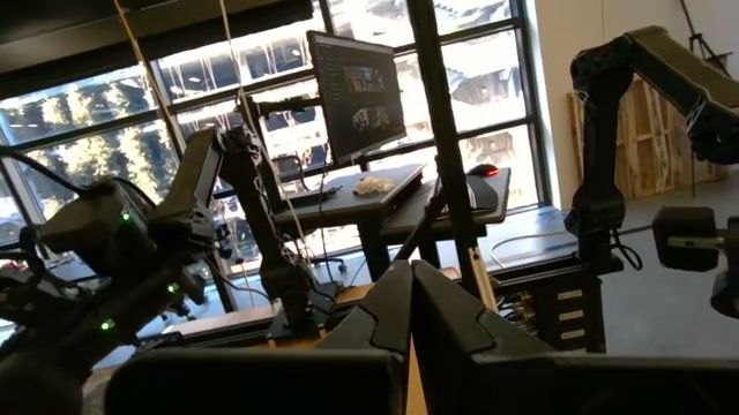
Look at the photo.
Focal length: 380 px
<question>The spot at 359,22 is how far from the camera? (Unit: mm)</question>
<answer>3268 millimetres.</answer>
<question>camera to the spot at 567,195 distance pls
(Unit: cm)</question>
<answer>340.0 centimetres.</answer>
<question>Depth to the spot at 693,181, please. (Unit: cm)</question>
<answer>333.7 centimetres.</answer>
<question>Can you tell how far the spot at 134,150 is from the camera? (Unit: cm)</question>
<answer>345.8 centimetres.</answer>
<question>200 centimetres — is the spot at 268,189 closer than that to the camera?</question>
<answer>Yes.</answer>
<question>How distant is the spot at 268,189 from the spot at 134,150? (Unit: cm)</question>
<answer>287.7 centimetres.</answer>
